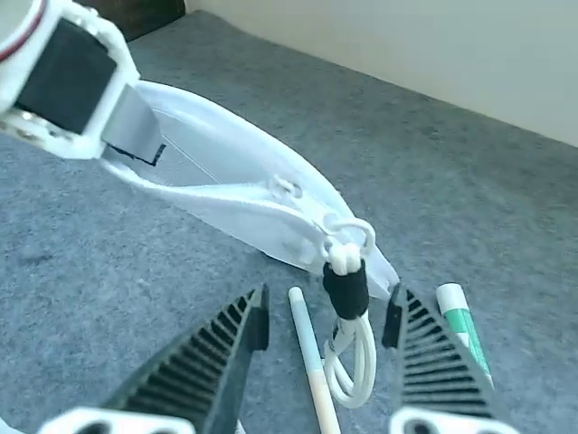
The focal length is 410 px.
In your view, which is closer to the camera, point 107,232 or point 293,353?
point 293,353

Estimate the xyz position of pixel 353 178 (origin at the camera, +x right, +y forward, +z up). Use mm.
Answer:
(68, 427, 41)

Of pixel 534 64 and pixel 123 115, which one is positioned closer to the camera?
pixel 123 115

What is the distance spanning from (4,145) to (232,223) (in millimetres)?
459

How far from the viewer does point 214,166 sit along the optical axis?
0.187 m

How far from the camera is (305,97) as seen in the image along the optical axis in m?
0.538

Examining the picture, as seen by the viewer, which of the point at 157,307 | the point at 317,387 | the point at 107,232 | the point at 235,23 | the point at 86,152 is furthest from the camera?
the point at 235,23

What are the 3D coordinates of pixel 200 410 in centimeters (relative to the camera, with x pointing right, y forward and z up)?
(-1.7, 8.1, -3.8)

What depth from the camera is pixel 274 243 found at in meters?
0.190

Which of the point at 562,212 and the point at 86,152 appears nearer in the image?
the point at 86,152

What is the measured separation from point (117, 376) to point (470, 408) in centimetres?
28.6

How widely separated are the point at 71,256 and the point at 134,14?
0.496m

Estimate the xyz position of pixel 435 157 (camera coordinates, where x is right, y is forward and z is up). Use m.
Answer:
(0.160, 0.441, 0.065)

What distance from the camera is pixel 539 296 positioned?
12.70 inches

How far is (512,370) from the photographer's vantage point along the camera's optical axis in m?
0.286

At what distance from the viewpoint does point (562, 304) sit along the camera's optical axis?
0.316 meters

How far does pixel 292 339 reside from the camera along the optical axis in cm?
31.1

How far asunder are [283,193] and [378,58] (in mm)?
432

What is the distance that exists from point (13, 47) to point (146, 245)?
0.899 feet

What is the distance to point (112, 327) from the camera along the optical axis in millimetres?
328

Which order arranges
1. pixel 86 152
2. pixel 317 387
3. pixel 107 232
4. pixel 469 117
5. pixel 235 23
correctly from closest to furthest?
pixel 86 152
pixel 317 387
pixel 107 232
pixel 469 117
pixel 235 23

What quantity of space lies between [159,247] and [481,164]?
0.338 meters

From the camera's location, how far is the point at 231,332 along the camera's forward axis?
108 millimetres
